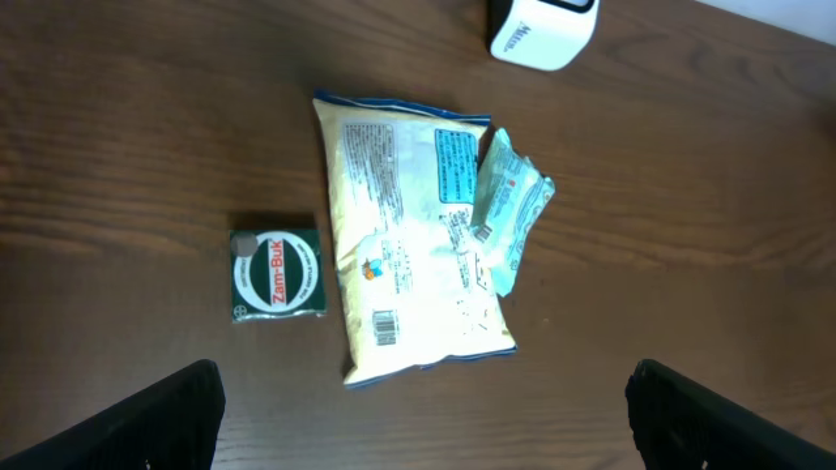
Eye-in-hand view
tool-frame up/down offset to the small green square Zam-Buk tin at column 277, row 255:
down 6.9 cm
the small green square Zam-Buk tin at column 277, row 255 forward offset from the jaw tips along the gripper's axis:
18.7 cm
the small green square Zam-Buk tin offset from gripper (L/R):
left 10.0 cm
